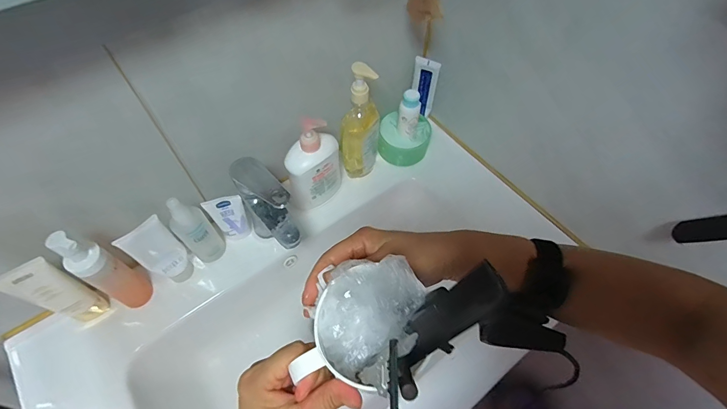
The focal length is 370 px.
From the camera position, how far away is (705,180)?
420 mm

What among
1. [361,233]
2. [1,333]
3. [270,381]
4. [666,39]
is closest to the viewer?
[270,381]

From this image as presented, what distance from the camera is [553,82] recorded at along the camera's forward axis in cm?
51.7

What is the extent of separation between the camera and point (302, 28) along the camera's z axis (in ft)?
1.736

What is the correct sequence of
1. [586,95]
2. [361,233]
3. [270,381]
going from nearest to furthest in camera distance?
[270,381] < [361,233] < [586,95]

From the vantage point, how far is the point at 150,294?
1.901 feet

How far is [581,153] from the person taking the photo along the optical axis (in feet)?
1.755

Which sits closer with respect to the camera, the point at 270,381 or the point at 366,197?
the point at 270,381

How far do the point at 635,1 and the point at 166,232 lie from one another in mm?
618

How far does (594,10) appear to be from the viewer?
42.3cm

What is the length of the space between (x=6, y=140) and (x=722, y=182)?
30.93 inches

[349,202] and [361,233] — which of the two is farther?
[349,202]

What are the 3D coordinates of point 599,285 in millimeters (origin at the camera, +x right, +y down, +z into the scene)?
(194, 67, 305)

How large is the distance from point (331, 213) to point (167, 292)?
29.6 cm

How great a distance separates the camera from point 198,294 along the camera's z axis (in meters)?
0.613

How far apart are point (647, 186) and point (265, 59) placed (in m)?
0.552

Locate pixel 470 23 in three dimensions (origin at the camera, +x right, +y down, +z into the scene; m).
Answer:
(0.165, -0.280, 0.572)

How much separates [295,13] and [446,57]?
272 mm

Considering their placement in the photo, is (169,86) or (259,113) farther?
(259,113)

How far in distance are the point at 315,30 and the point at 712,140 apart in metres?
0.496

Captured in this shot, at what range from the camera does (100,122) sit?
465mm

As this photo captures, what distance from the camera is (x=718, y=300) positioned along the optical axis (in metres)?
0.285

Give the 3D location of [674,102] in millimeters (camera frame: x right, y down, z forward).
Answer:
(338, -110, 402)
